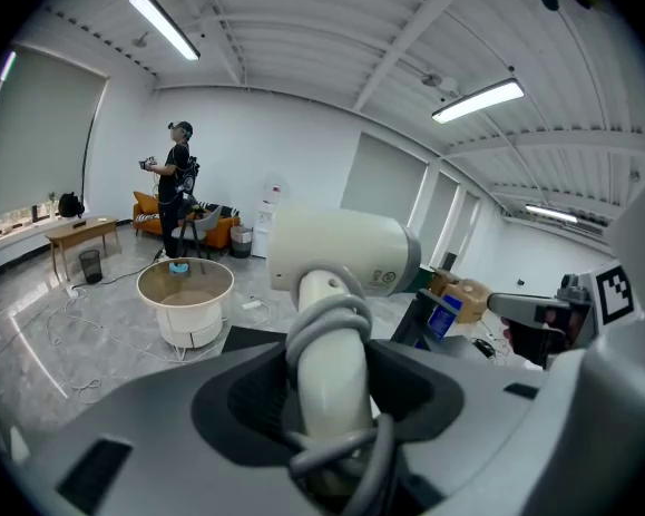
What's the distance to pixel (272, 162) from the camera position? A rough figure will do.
approx. 228 cm

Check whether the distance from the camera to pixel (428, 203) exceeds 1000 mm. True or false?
true

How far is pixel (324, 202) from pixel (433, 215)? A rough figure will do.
approx. 223 cm

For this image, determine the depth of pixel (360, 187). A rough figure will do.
approx. 266 cm

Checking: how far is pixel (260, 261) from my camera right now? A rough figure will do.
approx. 234 cm

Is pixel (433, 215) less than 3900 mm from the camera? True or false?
true

